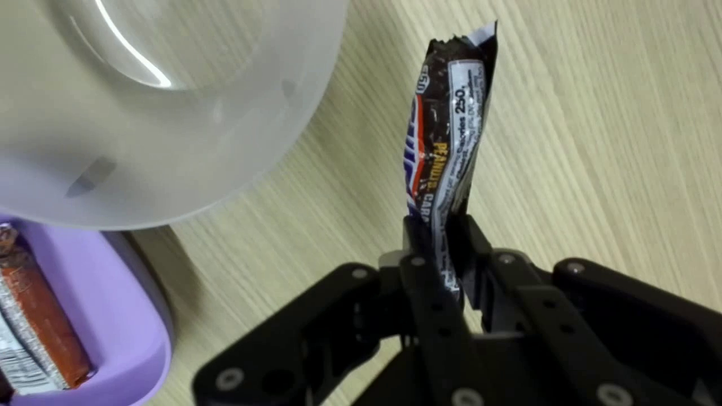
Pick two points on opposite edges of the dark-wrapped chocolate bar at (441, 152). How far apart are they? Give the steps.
Real size: about 2.5 cm
Endpoints: (405, 146), (475, 158)
Size in pixels = sqrt((475 - 405)^2 + (158 - 146)^2) = 71 px
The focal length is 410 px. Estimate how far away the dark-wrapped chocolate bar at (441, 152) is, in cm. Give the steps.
Depth = focal length * real size / size in pixels = 410 * 2.5 / 71 = 14.4 cm
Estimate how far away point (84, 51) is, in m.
0.23
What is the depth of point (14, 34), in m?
0.22
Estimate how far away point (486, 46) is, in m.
0.14
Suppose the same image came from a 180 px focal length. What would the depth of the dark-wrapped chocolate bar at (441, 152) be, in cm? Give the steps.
Depth = focal length * real size / size in pixels = 180 * 2.5 / 71 = 6.3 cm
